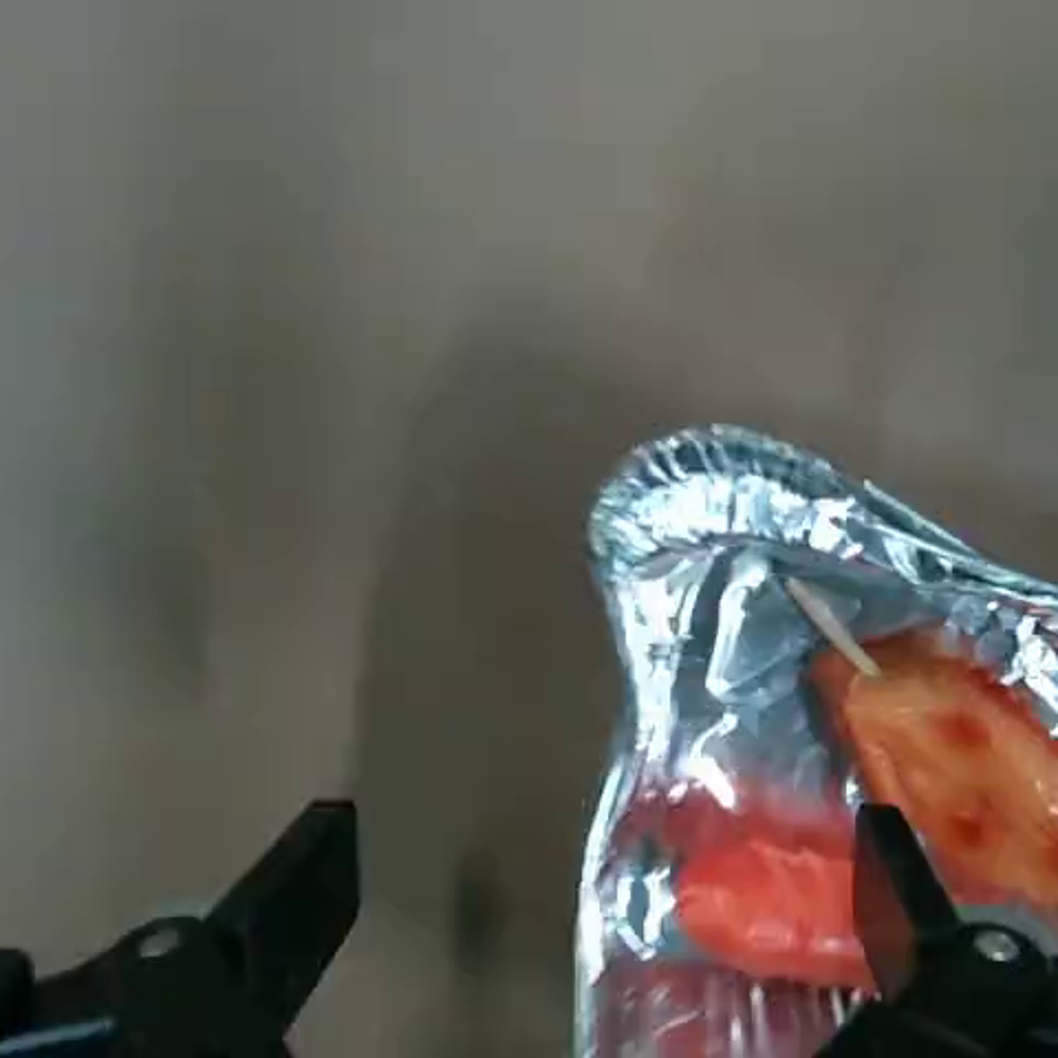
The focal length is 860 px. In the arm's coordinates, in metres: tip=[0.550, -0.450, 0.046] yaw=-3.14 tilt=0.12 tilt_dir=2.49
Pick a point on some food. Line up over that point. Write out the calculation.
Food: at (984, 772)
Where the gripper would land: (611, 818)
Gap right in the image ≈ 0.065 m
Gap up in the image ≈ 0.011 m
Image right, in the arm's axes = (cos(yaw), sin(yaw)) = (cos(-3.14), sin(-3.14)) = (-1.000, -0.002)
Image up, in the arm's axes = (-sin(yaw), cos(yaw)) = (0.002, -1.000)
Move = gap right · image right + gap up · image up = 0.065 · (-1.000, -0.002) + 0.011 · (0.002, -1.000) = (-0.065, -0.011) m
New position = tip + move = (0.550, -0.450) + (-0.065, -0.011) = (0.485, -0.461) m
Length of the move = √((-0.065)² + (-0.011)²) = 0.066 m
Lined up before the move (within 0.02 m)? 0.066 ≥ 0.02, so no
